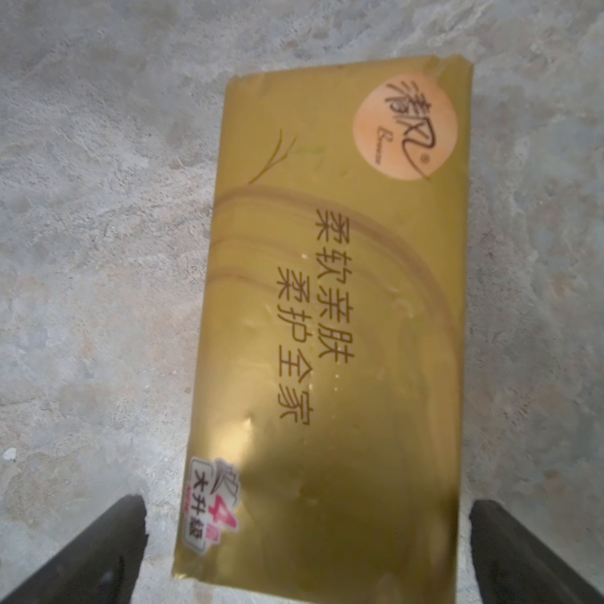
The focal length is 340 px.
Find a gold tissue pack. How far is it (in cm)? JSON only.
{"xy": [321, 483], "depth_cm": 9.4}
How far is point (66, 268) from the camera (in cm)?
21.0
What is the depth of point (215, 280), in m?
0.112
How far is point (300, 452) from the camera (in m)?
0.096
